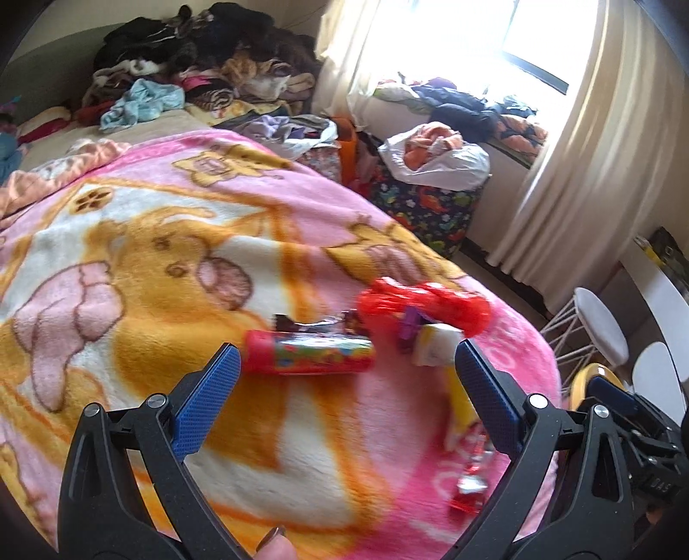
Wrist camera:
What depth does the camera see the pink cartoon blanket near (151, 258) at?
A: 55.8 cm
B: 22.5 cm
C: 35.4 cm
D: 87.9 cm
B
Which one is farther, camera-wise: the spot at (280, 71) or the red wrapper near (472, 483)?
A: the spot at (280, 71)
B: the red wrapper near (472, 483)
A
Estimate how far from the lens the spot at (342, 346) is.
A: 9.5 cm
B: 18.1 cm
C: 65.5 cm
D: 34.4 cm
B
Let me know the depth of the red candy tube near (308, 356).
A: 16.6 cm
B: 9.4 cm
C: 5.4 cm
A
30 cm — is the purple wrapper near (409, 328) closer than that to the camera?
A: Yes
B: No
A
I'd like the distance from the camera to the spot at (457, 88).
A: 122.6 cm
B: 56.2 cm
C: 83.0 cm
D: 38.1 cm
A
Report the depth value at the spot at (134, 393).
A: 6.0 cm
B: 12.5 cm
B
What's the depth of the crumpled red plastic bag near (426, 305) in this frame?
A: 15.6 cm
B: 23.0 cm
B
